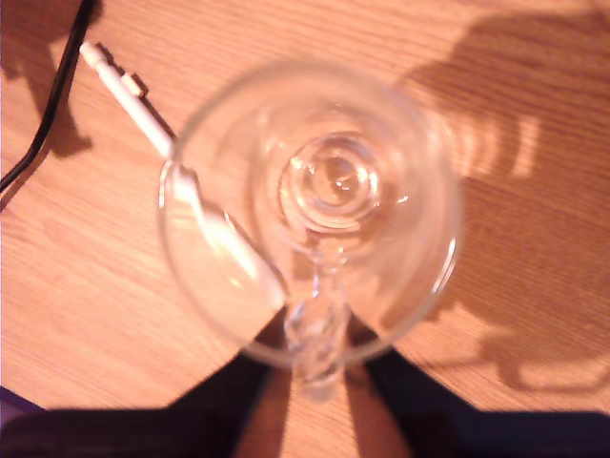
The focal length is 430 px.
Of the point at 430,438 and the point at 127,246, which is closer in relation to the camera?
the point at 430,438

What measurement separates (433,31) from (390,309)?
12.3cm

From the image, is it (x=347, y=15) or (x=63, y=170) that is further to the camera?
(x=63, y=170)

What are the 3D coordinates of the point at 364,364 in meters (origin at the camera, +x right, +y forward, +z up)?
(0.012, 0.097, -0.030)

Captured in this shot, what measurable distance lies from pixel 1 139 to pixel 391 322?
0.211 metres

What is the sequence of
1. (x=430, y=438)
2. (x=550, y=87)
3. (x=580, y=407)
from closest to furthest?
(x=430, y=438)
(x=550, y=87)
(x=580, y=407)

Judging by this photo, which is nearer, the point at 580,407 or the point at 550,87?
the point at 550,87

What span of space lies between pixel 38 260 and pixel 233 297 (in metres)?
0.104

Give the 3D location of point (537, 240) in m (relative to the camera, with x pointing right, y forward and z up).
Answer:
(0.100, 0.193, -0.005)

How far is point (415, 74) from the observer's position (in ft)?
0.611

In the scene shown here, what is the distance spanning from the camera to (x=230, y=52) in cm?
19.4

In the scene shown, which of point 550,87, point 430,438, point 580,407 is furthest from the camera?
point 580,407

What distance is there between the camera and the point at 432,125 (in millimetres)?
189

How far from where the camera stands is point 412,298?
0.203 metres

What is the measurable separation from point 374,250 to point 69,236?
153mm

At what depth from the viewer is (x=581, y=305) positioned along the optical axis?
196 mm

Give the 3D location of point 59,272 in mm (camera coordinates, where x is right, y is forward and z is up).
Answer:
(-130, 225, -22)

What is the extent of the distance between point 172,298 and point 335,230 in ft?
0.298

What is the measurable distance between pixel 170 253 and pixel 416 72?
143 millimetres

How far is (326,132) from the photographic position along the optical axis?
186 millimetres

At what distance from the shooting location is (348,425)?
0.223m

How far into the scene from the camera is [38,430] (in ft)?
0.177

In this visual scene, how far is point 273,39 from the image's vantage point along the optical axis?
191 mm
